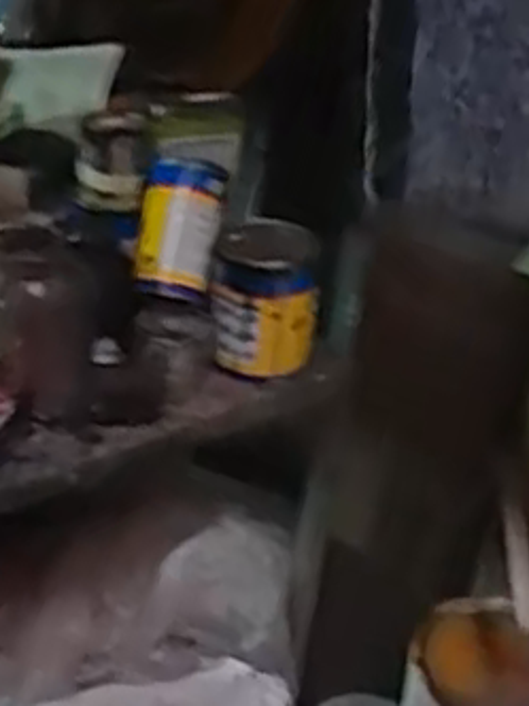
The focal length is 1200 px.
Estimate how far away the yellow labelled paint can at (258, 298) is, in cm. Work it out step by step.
Edges: (264, 217), (264, 378)
True size ≈ 15.8 cm
Apparent size = 378 - 217 = 161 px
Depth = focal length × true size / apparent size = 1200 × 15.8 / 161 = 117.8 cm
